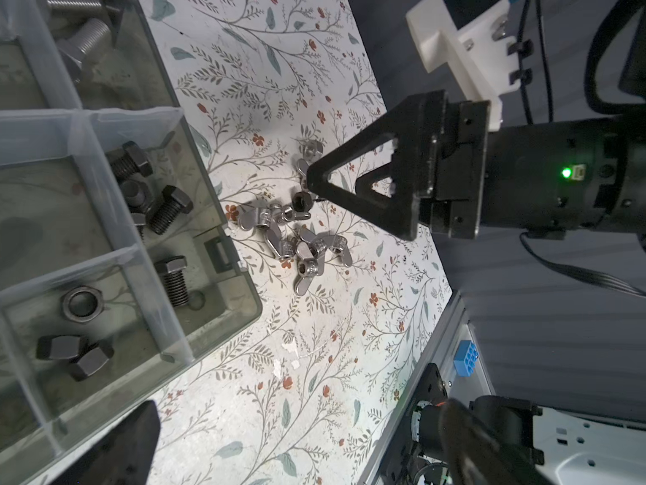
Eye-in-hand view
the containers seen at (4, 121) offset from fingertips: 13.7 cm to the left, 8.0 cm up, 8.6 cm forward
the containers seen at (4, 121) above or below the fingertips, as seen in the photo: above
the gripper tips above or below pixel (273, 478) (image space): above
